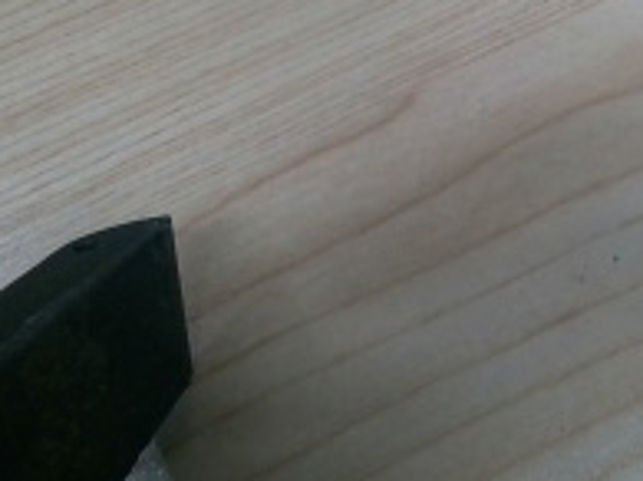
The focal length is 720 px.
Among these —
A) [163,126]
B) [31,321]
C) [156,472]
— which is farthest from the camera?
[163,126]

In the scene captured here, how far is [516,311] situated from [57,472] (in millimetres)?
84

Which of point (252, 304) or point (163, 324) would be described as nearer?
point (163, 324)

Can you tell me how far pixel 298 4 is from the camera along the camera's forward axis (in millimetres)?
166

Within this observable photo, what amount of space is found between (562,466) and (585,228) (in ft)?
0.150

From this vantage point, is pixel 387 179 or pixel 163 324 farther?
pixel 387 179

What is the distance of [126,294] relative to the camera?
8.9cm

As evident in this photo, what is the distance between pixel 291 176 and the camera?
151 millimetres

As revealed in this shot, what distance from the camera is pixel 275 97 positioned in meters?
0.158

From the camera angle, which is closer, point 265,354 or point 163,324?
point 163,324

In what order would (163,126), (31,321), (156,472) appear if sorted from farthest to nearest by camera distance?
1. (163,126)
2. (156,472)
3. (31,321)

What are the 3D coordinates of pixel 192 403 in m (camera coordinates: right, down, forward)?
(-0.020, 0.026, 0.121)

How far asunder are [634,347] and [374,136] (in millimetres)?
68

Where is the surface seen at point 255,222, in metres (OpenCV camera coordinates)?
(-0.013, -0.004, 0.149)

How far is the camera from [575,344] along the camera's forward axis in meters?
0.131

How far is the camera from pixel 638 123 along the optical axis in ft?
0.470

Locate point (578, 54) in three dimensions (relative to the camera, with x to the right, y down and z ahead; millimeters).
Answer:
(57, -42, 151)

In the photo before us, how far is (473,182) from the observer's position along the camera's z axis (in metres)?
0.144

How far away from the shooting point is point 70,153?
0.161 metres

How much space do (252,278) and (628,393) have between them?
0.075 metres

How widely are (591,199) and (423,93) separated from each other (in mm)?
43

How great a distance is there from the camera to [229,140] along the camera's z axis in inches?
6.14

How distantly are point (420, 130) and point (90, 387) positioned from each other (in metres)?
0.089
